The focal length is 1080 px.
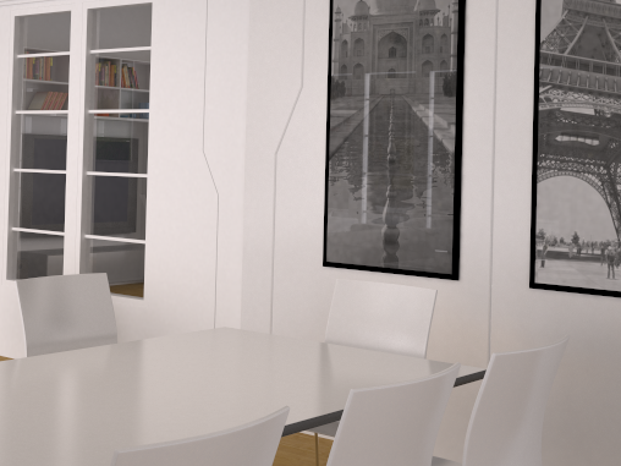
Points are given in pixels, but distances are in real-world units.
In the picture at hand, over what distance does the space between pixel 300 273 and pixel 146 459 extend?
3.87m

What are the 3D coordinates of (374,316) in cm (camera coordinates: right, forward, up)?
(26, 444, -33)

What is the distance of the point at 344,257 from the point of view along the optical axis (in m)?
5.56

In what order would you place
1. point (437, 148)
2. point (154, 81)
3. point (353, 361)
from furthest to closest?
point (154, 81) → point (437, 148) → point (353, 361)

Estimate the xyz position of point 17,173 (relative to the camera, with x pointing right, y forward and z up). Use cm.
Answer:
(-204, 746, 41)

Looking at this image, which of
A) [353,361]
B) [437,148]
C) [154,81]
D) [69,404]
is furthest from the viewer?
[154,81]

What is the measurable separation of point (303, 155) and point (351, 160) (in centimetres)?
32

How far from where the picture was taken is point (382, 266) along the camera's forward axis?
5.42 m

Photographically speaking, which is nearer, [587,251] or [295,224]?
[587,251]

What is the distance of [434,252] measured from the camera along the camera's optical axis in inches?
206

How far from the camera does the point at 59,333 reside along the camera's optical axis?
4302 millimetres

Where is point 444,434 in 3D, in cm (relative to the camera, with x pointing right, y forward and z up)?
(63, 527, -95)

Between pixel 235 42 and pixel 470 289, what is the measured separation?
206 centimetres

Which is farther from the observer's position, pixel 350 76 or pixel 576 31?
pixel 350 76

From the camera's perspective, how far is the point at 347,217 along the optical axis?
18.1ft

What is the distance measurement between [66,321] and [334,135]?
1.85m

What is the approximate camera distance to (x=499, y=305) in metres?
5.07

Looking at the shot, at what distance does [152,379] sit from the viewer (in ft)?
11.2

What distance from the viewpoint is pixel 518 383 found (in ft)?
10.1

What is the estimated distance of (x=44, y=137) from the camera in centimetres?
727

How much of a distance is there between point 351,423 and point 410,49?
124 inches

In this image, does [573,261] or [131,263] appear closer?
[573,261]

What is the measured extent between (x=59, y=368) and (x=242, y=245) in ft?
8.90
